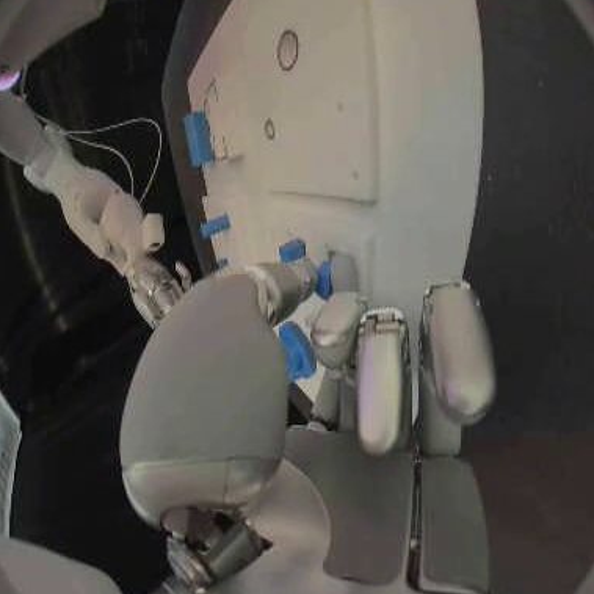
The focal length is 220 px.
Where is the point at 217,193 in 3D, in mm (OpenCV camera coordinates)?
(-121, -126, 293)

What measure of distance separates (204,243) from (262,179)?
1.278 ft

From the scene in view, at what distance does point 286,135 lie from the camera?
0.132 m

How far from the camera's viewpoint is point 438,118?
0.066 meters

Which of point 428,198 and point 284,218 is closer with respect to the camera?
point 428,198

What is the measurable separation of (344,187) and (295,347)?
0.154 m

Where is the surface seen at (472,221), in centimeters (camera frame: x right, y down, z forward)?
(7.7, -2.7, 7.2)

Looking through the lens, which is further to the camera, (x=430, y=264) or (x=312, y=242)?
(x=312, y=242)

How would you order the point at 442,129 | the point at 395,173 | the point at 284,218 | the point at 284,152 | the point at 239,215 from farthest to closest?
the point at 239,215
the point at 284,218
the point at 284,152
the point at 395,173
the point at 442,129

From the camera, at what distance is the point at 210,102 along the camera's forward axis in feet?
0.603

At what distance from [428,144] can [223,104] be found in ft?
0.627

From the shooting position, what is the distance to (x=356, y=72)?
80mm

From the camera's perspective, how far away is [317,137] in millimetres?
113

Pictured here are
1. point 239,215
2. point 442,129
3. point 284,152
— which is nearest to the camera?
point 442,129

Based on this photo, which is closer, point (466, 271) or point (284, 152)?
point (466, 271)

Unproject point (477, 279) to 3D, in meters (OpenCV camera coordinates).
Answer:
(0.085, -0.007, 0.078)

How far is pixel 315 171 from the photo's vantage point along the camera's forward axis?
124 millimetres

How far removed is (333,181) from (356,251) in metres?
0.037

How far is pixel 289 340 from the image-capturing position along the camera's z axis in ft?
0.768

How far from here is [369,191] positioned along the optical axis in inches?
4.01

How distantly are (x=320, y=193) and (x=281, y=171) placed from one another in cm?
4.3

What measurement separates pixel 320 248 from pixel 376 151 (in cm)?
6.7

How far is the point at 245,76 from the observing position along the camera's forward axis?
0.459ft
